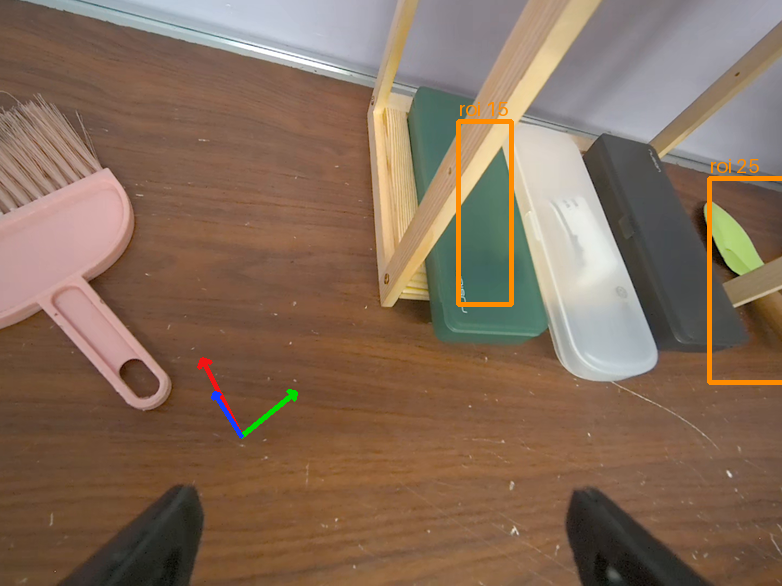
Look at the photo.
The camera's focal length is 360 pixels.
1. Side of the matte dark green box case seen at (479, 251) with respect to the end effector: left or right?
Right, judging by the image.
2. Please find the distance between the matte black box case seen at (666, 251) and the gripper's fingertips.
Estimated at 32.1 centimetres.
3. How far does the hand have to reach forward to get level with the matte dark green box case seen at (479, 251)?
Roughly 16.3 centimetres.
